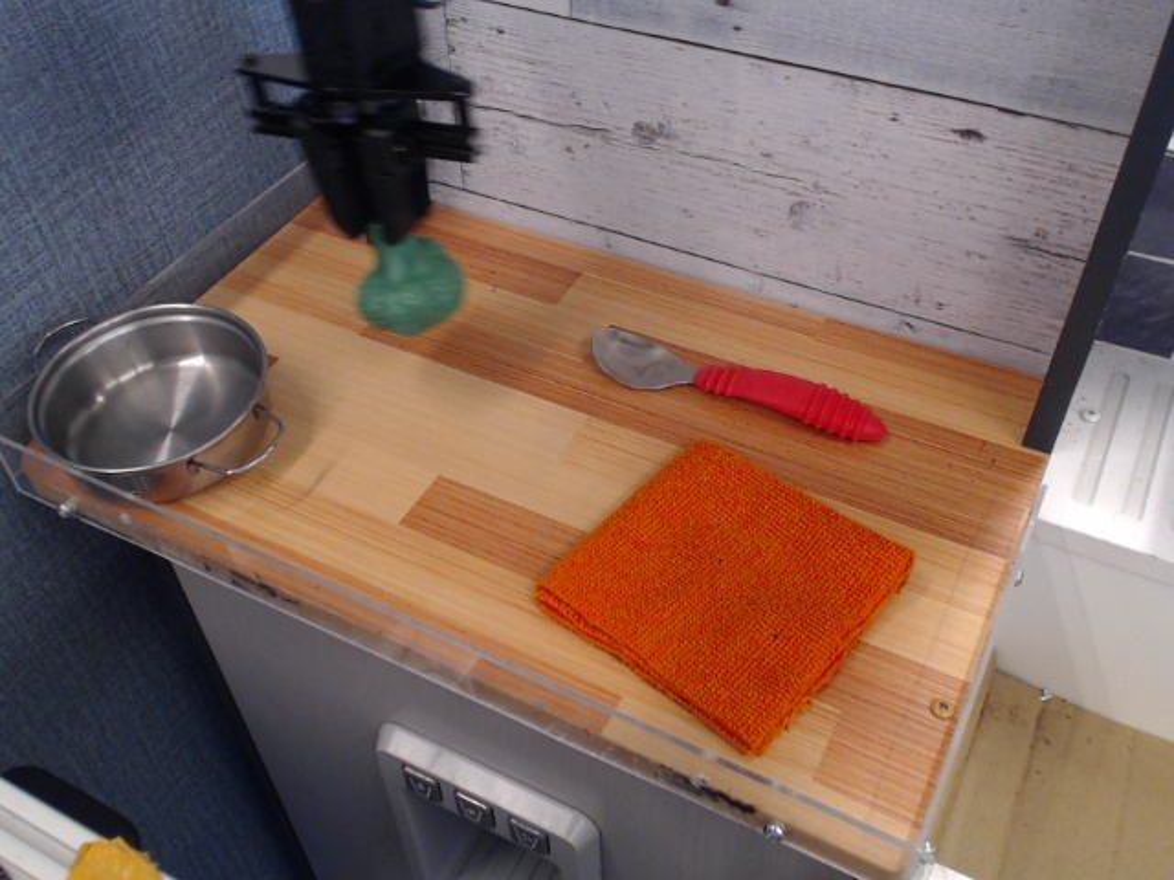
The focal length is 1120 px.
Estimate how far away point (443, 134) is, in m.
0.424
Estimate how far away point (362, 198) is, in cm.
47.0
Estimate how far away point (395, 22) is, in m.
0.423
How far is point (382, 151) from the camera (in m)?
0.427
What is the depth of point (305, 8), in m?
0.402
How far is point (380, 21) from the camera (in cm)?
41.3
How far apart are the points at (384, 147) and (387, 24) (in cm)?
4.5
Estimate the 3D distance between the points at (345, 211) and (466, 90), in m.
0.083
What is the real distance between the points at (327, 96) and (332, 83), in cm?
0.5
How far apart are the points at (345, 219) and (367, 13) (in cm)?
8.7
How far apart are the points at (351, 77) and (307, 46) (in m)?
0.019
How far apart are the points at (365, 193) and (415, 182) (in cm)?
2.5
